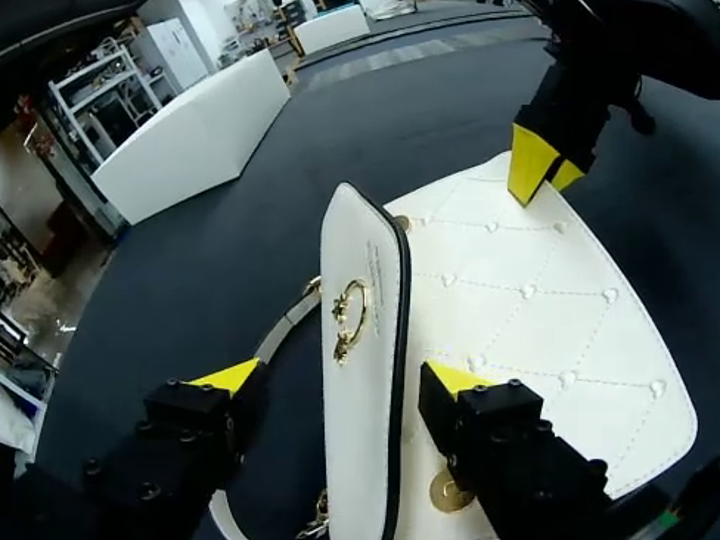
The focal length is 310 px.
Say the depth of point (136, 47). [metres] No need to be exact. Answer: 2.96m
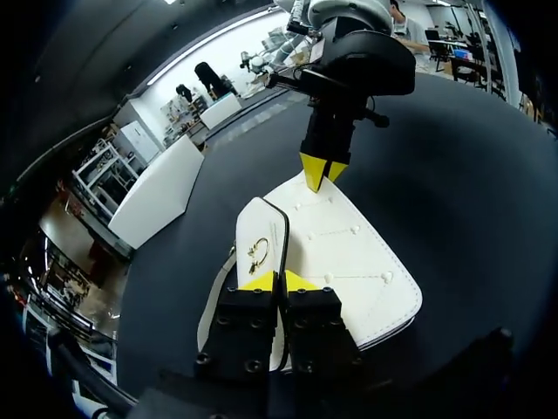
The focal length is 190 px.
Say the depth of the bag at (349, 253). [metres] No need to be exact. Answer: 0.13m
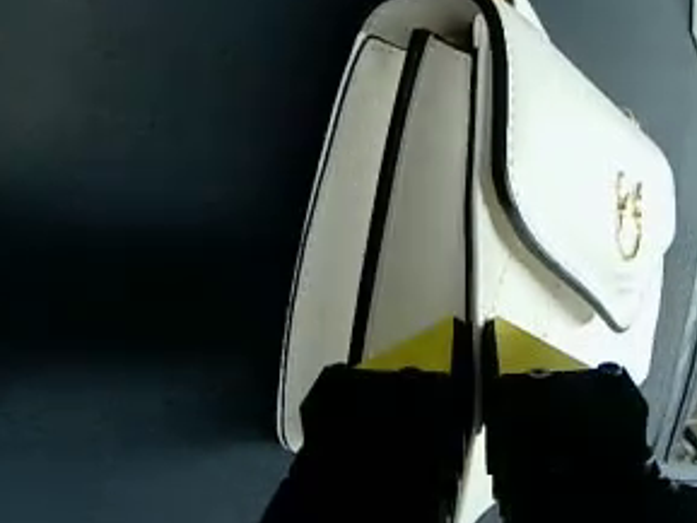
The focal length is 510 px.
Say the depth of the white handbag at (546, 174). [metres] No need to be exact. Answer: 0.12m
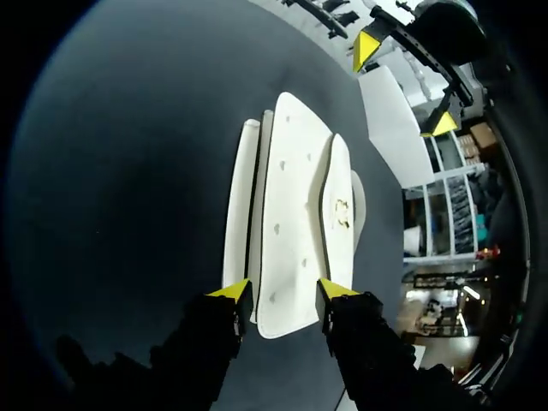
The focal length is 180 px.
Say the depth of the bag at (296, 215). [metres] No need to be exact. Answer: 0.13m
